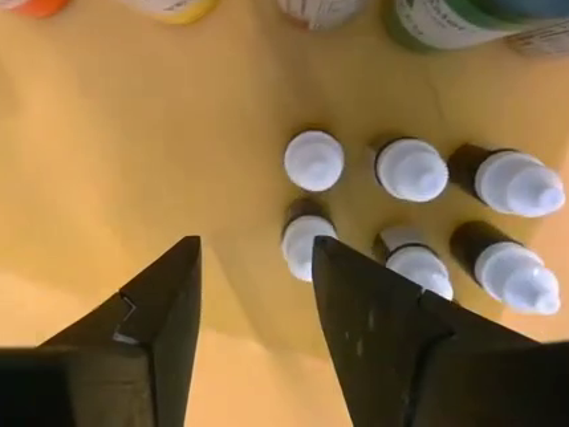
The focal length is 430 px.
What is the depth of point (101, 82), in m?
0.170
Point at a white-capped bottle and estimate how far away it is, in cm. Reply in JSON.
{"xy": [508, 269], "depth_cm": 12.3}
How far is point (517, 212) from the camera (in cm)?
11.7
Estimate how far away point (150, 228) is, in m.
0.180
